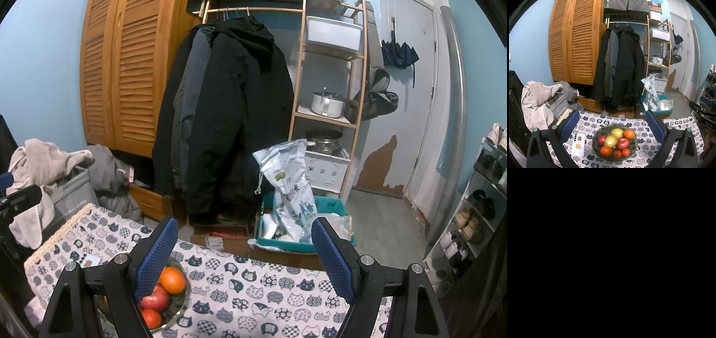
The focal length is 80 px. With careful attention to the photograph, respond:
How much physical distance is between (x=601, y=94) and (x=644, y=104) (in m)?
0.44

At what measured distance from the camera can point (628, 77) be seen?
0.65 metres

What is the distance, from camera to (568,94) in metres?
0.77

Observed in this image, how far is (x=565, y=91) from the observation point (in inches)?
29.67

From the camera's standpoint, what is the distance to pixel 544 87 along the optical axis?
0.52m

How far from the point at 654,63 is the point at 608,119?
31.83 inches

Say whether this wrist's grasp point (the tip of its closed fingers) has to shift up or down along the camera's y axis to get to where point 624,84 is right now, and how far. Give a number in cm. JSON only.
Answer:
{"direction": "up", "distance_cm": 5.7}

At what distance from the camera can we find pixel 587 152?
0.31m

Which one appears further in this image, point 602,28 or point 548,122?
point 602,28

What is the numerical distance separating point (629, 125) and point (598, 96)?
1.400 feet

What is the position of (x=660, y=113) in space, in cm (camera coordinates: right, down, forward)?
(45.7, 25.1, 61.8)

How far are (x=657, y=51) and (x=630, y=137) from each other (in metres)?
1.14

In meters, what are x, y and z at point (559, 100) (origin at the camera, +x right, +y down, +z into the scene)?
(-0.395, 0.097, 0.502)

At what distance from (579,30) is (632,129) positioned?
38.73 inches

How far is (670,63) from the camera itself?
78.6 centimetres

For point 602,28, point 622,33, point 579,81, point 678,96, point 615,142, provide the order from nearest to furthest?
1. point 615,142
2. point 622,33
3. point 602,28
4. point 579,81
5. point 678,96

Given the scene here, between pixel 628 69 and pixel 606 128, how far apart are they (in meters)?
0.48

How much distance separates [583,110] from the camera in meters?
1.00

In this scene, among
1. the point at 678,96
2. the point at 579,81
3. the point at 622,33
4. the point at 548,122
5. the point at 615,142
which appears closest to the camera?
the point at 615,142

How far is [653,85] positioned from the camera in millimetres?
744

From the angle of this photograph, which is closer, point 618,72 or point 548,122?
point 548,122

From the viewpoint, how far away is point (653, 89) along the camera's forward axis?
0.76 meters

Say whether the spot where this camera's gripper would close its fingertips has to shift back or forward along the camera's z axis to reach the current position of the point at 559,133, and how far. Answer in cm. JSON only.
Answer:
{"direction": "back", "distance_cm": 7.4}

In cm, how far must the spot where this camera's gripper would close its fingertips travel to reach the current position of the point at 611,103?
64.2

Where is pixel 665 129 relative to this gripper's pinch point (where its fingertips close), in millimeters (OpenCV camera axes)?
(56, 9, -71)

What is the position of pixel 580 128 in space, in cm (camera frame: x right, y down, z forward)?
(-21.2, 27.6, 45.2)

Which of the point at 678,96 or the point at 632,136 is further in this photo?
the point at 678,96
